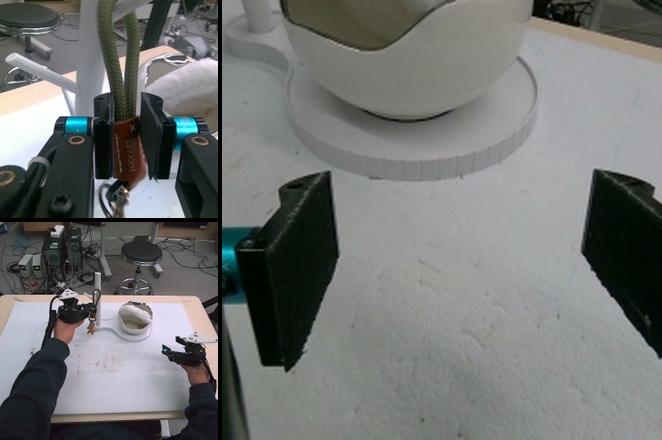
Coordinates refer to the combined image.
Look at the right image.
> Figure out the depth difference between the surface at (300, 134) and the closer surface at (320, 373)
8.7 centimetres
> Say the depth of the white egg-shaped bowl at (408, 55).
17.6 centimetres
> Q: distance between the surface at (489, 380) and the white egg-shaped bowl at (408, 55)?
14.0 centimetres
